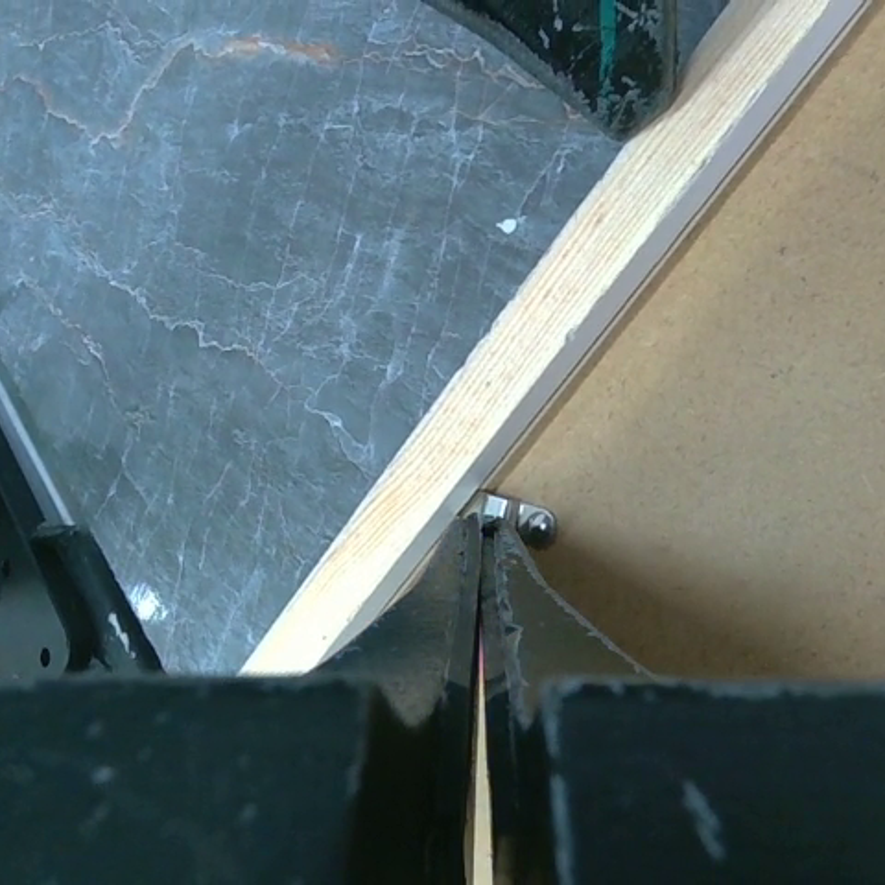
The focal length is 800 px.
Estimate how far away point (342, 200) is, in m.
0.203
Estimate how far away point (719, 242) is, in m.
0.134
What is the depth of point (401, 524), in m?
0.156
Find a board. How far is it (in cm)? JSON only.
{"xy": [773, 37], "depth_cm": 12.2}
